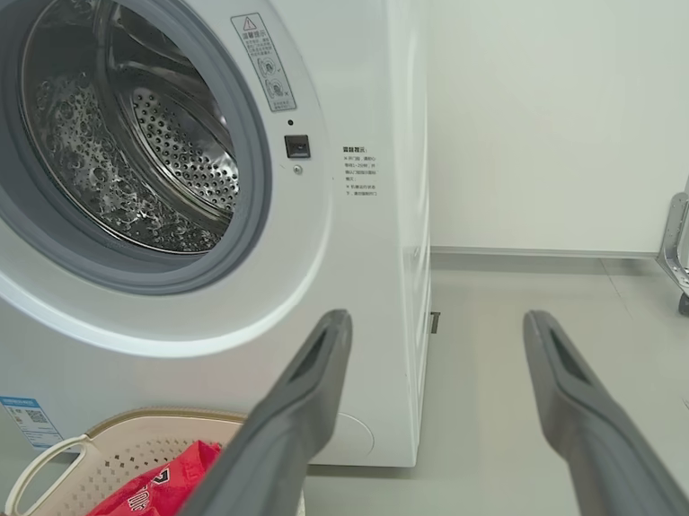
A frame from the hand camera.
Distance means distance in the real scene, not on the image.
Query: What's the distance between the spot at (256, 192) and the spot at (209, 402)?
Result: 29.5 centimetres
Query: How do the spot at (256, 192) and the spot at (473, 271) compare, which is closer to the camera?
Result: the spot at (256, 192)
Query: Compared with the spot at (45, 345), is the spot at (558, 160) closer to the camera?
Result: no
